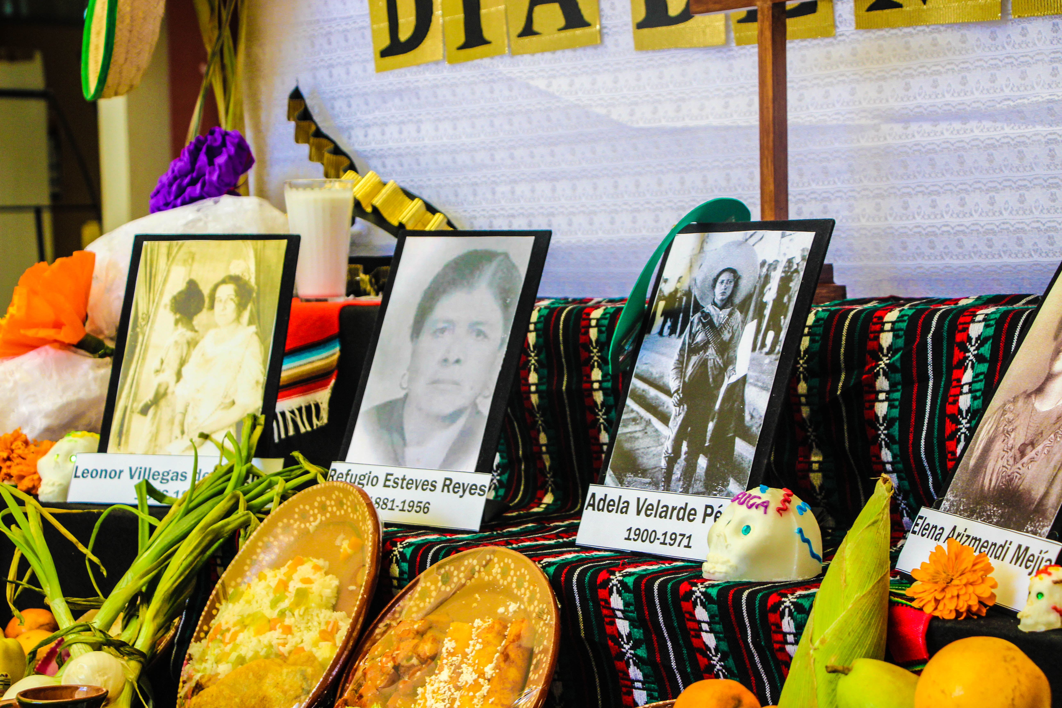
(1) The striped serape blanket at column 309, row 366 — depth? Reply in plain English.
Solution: The range from the camera to the striped serape blanket at column 309, row 366 is 1.80 metres.
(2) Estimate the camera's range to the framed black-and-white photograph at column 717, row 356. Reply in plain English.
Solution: From the viewpoint of this photo, the framed black-and-white photograph at column 717, row 356 is 1.43 metres away.
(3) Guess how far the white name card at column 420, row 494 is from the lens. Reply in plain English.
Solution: The z-distance from the camera to the white name card at column 420, row 494 is 1.53 metres.
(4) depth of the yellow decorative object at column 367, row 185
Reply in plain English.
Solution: The image puts the yellow decorative object at column 367, row 185 at a depth of 2.12 metres.
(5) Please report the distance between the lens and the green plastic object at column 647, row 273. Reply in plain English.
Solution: The estimated depth of the green plastic object at column 647, row 273 from the camera is 1.51 metres.
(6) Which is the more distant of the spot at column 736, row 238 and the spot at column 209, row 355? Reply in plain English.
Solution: Of the two, the spot at column 736, row 238 and the spot at column 209, row 355, the farther is the spot at column 209, row 355.
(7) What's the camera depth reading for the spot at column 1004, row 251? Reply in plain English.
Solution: The range from the camera to the spot at column 1004, row 251 is 1.68 metres.
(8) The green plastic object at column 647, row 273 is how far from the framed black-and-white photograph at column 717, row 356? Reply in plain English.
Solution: The 3D distance between the framed black-and-white photograph at column 717, row 356 and the green plastic object at column 647, row 273 comes to 0.12 metres.
